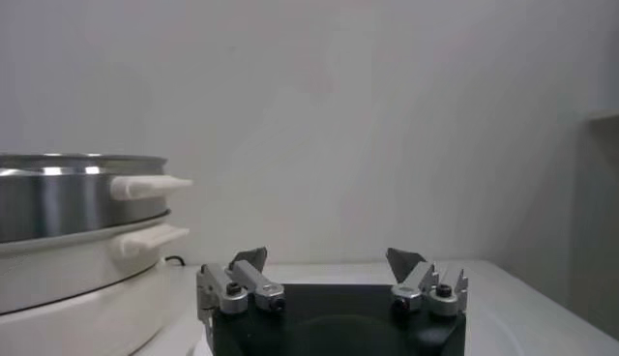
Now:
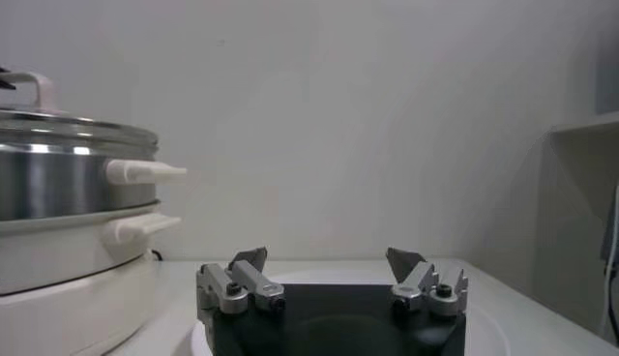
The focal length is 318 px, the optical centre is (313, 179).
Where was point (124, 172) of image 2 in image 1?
[126, 189]
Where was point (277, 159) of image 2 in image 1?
[290, 163]
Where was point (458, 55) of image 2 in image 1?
[477, 46]
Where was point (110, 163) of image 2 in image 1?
[114, 180]
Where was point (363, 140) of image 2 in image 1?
[377, 141]
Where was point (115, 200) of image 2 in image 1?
[121, 216]
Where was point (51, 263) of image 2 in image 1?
[61, 279]
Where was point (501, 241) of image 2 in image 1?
[530, 242]
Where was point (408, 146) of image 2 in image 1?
[425, 145]
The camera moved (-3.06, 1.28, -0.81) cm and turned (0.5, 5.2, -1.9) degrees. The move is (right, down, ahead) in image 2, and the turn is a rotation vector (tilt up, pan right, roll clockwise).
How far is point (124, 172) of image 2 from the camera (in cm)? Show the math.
Match in image 1: (126, 189)
Lens distortion: small
Corrected for the turn = (126, 189) rotated by (-0.5, -5.2, 1.9) degrees = (85, 185)
Parallax in x = 85 - 124 = -39 px
Pixels from centre = 85 - 313 = -228 px
Depth = (focal length * move right - pixels from centre * move ahead) / parallax = (318 * (-3.06) - (-228) * (-0.81)) / (-39) = (-973.08 - 184.68) / (-39) = -1157.76 / (-39) = 29.7 cm
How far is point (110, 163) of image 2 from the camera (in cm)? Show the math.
Match in image 1: (114, 180)
Lens distortion: small
Corrected for the turn = (114, 180) rotated by (-0.5, -5.2, 1.9) degrees = (71, 175)
Parallax in x = 71 - 110 = -39 px
Pixels from centre = 71 - 313 = -242 px
Depth = (focal length * move right - pixels from centre * move ahead) / parallax = (318 * (-3.06) - (-242) * (-0.81)) / (-39) = (-973.08 - 196.02) / (-39) = -1169.1 / (-39) = 30.0 cm
